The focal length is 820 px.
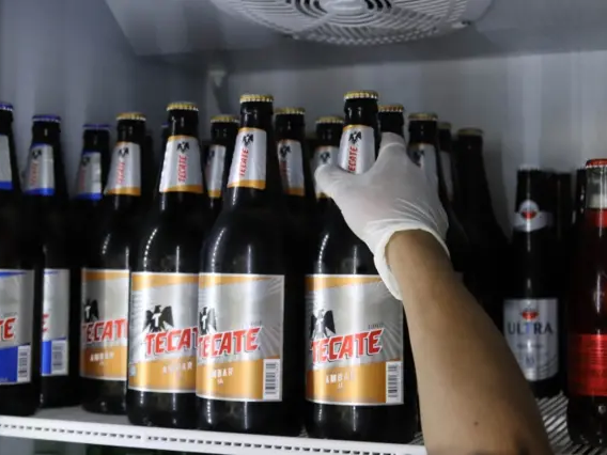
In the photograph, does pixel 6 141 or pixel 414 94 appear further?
pixel 414 94

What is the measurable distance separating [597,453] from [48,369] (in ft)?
2.39

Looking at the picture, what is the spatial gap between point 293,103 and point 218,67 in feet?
0.50

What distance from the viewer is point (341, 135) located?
116cm

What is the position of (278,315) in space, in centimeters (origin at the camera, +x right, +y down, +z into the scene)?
(-3, 10, 96)

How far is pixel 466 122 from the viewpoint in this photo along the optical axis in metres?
1.39

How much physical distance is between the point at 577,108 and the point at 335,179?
1.70ft

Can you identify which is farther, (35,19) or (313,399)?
(35,19)

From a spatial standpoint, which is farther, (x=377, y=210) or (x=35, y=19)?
(x=35, y=19)

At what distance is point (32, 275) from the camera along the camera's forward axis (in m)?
1.11

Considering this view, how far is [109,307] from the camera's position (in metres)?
1.15

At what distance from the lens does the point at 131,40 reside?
54.7 inches

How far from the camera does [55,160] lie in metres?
1.26

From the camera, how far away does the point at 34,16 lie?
1.19m

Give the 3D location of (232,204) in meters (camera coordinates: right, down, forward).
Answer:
(-0.09, -0.03, 1.05)

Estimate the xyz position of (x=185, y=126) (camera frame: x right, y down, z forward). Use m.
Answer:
(-0.16, -0.14, 1.13)

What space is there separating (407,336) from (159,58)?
2.43ft

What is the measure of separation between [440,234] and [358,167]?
0.44ft

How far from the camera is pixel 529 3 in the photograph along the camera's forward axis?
3.72 ft

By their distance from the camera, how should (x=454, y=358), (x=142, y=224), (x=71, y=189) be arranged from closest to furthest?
(x=454, y=358), (x=142, y=224), (x=71, y=189)

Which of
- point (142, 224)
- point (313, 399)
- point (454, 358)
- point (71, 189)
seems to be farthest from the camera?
point (71, 189)

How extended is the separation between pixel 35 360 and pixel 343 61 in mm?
713

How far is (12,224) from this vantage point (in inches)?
44.6
